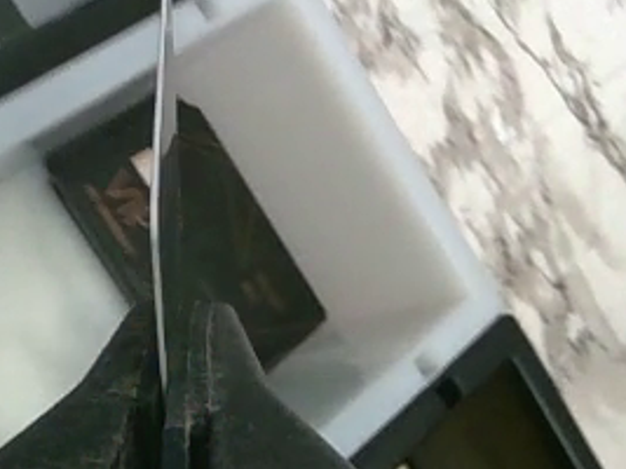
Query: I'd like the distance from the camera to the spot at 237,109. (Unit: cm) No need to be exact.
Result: 32 centimetres
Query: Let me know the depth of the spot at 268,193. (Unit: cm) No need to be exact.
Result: 33 centimetres
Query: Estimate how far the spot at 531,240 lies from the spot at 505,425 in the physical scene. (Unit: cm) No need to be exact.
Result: 11 centimetres
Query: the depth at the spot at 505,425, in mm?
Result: 328 millimetres
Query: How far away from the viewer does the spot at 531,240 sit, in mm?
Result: 419 millimetres
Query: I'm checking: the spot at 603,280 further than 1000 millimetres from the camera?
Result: No
